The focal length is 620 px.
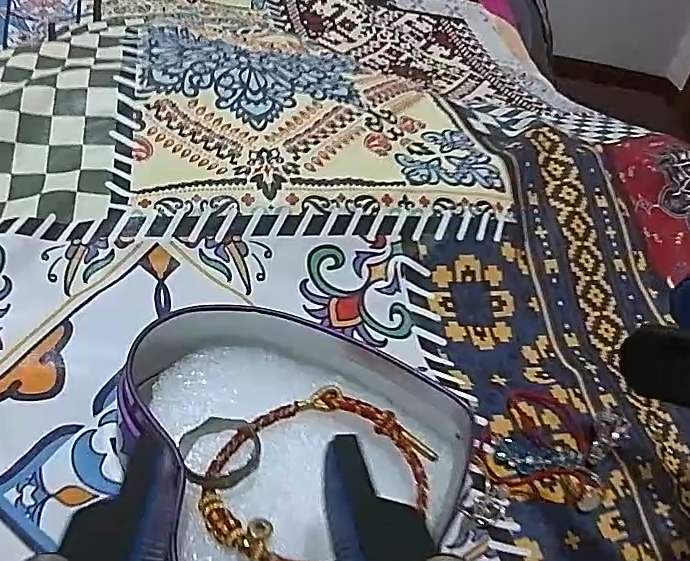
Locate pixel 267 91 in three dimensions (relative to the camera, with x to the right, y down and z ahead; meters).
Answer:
(-0.035, -0.089, 0.278)

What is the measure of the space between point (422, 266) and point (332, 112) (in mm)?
85

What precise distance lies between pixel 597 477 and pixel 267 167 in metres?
0.18

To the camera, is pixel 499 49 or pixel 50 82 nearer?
pixel 50 82

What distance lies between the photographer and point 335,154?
10.15 inches

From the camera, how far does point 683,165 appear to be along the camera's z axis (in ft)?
1.14

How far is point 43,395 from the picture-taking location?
17.0 centimetres

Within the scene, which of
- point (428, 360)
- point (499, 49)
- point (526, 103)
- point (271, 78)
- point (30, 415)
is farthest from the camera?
point (499, 49)

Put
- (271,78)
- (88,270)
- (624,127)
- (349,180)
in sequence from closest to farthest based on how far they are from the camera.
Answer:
(88,270) → (349,180) → (271,78) → (624,127)

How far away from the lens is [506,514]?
0.617ft

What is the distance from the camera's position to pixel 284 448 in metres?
0.16

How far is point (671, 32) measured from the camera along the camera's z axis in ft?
6.09

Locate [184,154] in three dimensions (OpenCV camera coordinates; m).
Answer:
(-0.066, -0.053, 0.247)

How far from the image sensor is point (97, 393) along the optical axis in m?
0.18

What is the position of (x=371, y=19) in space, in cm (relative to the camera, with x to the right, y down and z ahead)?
(3.3, -26.3, 58.3)

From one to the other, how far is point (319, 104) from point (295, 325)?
136 mm

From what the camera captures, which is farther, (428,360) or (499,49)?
(499,49)

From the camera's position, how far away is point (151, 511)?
0.288 ft

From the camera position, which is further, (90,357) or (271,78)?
(271,78)

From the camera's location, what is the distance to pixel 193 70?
0.876 ft

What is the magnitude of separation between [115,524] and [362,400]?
4.07 inches

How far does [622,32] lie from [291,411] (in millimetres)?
2103

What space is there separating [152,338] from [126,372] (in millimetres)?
14
